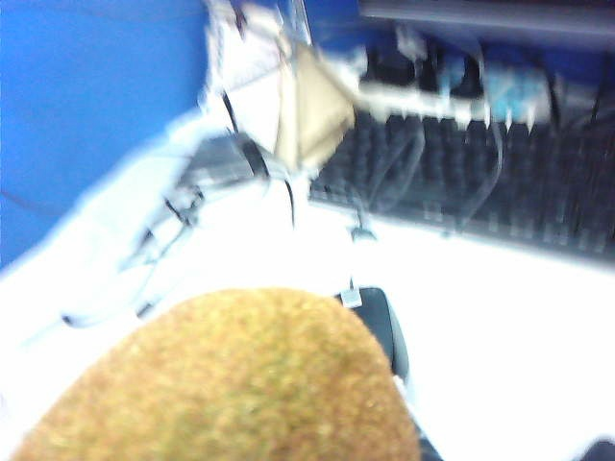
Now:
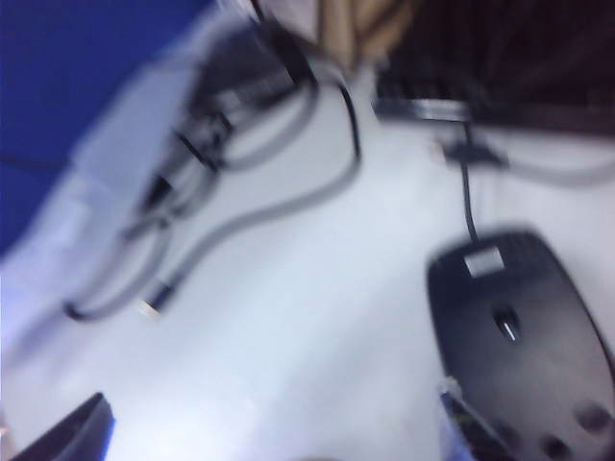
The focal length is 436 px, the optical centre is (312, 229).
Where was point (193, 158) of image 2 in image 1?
[174, 217]
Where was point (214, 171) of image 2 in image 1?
[189, 227]
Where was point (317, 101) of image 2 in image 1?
[269, 188]
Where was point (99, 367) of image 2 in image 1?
[93, 357]
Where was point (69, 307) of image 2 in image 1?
[65, 314]
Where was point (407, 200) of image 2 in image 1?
[321, 258]
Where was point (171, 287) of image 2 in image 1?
[152, 304]
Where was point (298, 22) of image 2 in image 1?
[262, 137]
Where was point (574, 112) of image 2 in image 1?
[413, 218]
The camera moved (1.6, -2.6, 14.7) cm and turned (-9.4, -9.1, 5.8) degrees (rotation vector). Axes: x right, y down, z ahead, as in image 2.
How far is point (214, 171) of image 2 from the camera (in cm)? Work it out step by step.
Same point in image 1: (189, 227)
Lens distortion: small
With the camera's turn undone = (189, 227) rotated by (9.4, 9.1, -5.8) degrees = (257, 165)
Shift in x = 257 - 214 = 43 px
Pixels from centre = 257 - 312 = -55 px
Depth = (focal length · move right - pixels from centre · move ahead) / shift = (436 · 1.6 - (-55) · 14.7) / 43 = (697.6 - (-808.5)) / 43 = 1506.1 / 43 = 35.0 cm
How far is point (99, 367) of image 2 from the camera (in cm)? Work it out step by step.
Same point in image 1: (93, 357)
Lens distortion: small
With the camera's turn undone = (93, 357) rotated by (9.4, 9.1, -5.8) degrees = (189, 293)
Shift in x = 189 - 99 = 90 px
Pixels from centre = 189 - 312 = -123 px
Depth = (focal length · move right - pixels from centre · move ahead) / shift = (436 · 1.6 - (-123) · 14.7) / 90 = (697.6 - (-1808.1)) / 90 = 2505.7 / 90 = 27.8 cm
